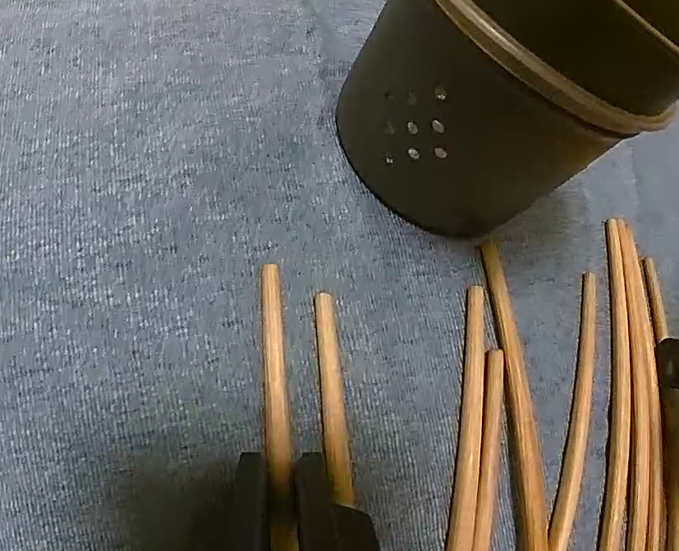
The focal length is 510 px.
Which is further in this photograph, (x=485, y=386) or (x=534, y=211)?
(x=534, y=211)

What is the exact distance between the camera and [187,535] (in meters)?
0.100

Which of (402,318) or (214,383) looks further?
(402,318)

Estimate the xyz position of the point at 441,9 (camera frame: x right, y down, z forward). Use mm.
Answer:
(21, -53, 89)

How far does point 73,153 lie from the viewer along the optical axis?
0.396ft

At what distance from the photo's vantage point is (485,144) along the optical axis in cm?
10.7

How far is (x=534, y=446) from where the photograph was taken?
133 millimetres

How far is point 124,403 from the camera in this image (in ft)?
0.347

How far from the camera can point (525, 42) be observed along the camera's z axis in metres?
0.081

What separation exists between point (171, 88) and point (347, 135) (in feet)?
0.176

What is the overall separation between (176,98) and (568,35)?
0.350 ft

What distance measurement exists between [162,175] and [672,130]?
26.3 centimetres

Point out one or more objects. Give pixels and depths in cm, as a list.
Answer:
- dark perforated utensil cup (498,61): 8.7 cm
- blue cloth (39,202): 11.3 cm

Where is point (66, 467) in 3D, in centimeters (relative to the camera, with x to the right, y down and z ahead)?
(-6.1, 4.3, 9.6)

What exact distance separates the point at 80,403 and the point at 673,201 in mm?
257

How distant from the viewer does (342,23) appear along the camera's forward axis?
6.60 inches

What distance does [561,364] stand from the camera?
150 mm

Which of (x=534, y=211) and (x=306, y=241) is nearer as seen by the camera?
(x=306, y=241)
